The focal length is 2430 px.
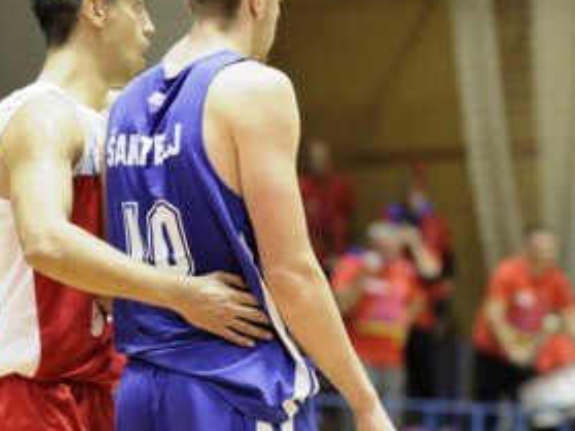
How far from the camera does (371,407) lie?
5.13m

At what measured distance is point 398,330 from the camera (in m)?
16.7

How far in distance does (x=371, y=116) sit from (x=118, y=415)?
1574 cm

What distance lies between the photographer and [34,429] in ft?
18.5

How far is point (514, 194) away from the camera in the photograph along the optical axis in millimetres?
19126

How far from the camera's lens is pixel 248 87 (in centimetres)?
516

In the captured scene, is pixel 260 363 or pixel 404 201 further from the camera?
pixel 404 201

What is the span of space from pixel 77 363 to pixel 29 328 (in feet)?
0.46

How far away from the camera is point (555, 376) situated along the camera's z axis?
17054 mm

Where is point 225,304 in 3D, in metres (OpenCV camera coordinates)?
(-0.13, 0.19, 5.18)

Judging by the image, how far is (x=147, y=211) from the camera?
17.5 ft

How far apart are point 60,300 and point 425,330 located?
1253 centimetres

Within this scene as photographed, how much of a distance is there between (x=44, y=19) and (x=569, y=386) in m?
11.6

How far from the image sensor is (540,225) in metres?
18.3

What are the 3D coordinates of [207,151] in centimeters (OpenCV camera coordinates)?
(-17, -14, 521)

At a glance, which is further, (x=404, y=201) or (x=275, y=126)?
(x=404, y=201)

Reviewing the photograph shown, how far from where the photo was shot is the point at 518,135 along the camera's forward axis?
19136 mm

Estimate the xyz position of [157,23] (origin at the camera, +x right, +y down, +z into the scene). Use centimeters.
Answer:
(-109, -160, 2037)

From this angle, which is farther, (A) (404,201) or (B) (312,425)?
(A) (404,201)

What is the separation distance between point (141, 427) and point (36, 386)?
47 centimetres

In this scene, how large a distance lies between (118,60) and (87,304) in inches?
23.5
